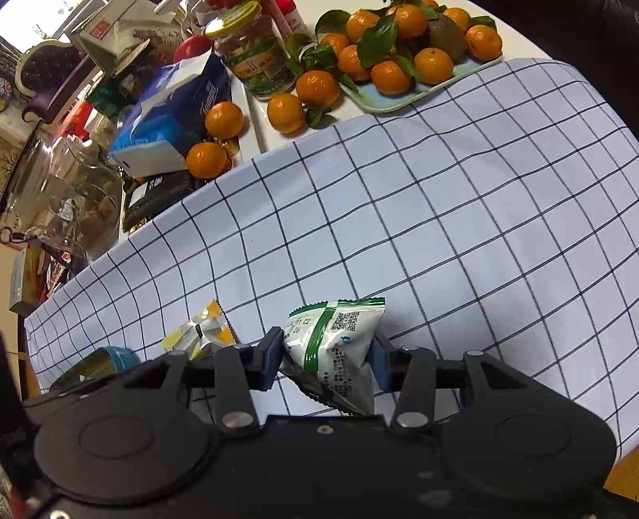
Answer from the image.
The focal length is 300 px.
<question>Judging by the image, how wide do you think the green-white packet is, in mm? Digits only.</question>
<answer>35</answer>
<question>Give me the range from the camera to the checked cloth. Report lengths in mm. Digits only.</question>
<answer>215</answer>
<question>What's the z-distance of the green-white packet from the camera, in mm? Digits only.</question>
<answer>115</answer>
